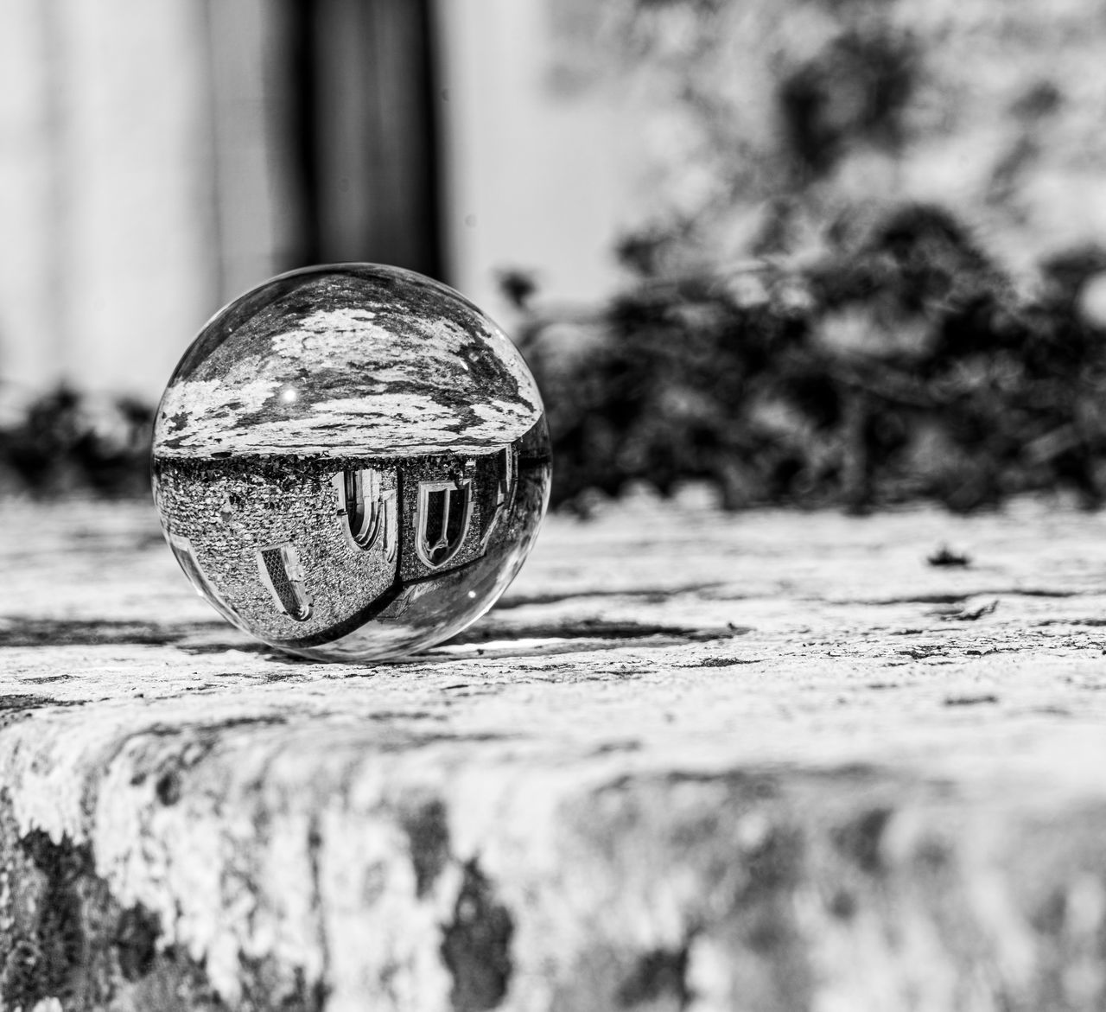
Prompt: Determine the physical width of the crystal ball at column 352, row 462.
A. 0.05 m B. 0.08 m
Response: B.

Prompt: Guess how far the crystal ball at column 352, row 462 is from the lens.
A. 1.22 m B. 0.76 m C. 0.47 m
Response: C.

